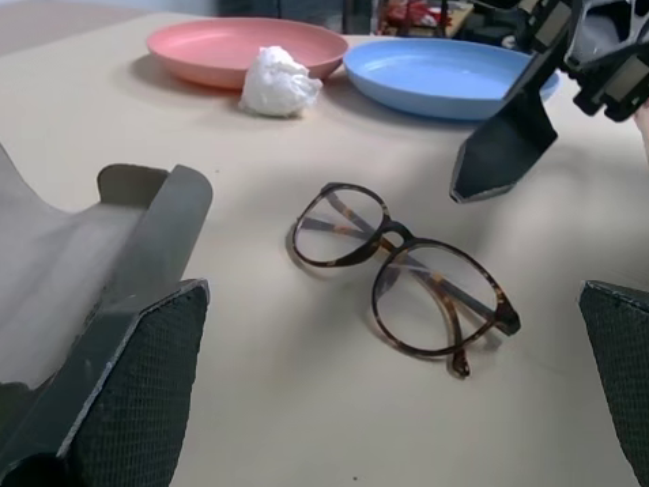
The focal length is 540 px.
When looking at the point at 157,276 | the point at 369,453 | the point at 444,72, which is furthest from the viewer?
the point at 444,72

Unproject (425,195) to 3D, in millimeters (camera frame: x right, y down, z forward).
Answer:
(62, -30, 330)

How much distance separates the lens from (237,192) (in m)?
0.33

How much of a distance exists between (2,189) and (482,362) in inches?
9.58

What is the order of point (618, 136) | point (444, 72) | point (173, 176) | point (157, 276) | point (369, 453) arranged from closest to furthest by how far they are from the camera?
point (369, 453)
point (157, 276)
point (173, 176)
point (618, 136)
point (444, 72)

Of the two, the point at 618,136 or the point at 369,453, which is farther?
the point at 618,136

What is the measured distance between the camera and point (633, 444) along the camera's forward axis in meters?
0.08

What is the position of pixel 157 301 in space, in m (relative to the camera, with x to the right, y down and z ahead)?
(-0.025, 0.009, 0.081)

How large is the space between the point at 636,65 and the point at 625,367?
168mm

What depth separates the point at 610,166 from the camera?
0.38 meters

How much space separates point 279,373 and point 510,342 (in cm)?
9.7

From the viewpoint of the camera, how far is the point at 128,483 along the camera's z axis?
6.7cm

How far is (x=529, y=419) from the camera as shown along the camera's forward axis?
0.618ft

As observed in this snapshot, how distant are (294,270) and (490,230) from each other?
11.4cm

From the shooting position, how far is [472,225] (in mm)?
302

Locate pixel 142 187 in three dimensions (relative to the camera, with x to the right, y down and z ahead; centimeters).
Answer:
(-9.6, -3.0, 28.6)

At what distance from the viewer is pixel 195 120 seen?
0.43m

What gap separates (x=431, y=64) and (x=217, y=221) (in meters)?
0.37

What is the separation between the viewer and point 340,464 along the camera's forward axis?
0.17 m

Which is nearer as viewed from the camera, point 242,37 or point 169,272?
point 169,272

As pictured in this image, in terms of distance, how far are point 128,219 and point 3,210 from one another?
0.06m

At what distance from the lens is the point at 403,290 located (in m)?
0.25

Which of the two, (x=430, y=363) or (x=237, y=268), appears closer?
(x=430, y=363)
